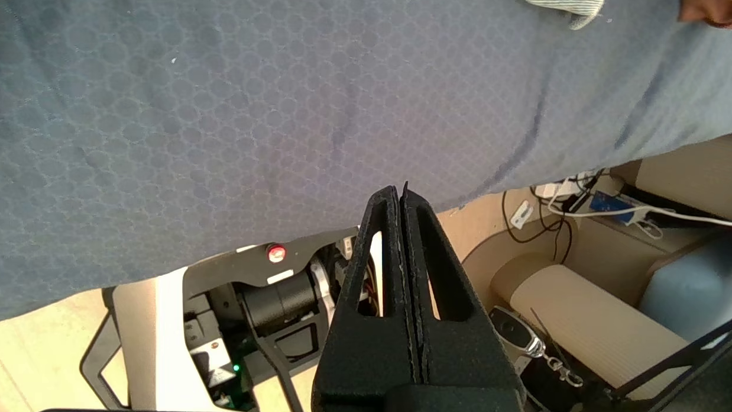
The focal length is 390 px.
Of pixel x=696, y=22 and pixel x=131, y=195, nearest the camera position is pixel x=131, y=195.
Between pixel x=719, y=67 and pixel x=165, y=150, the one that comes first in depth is pixel x=165, y=150.
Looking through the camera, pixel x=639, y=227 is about 1339 millimeters away.
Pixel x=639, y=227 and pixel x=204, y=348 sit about 1428 millimeters from each other.
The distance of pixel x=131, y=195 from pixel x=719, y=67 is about 443 millimeters.
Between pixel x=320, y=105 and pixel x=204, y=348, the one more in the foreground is pixel x=320, y=105.
